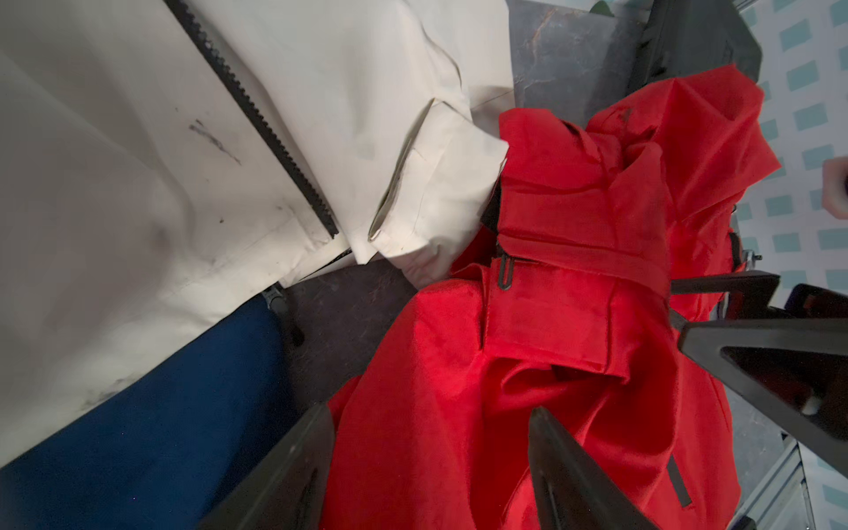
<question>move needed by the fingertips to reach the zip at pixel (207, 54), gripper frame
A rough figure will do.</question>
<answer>10 cm to the left, then 10 cm up, then 10 cm forward</answer>
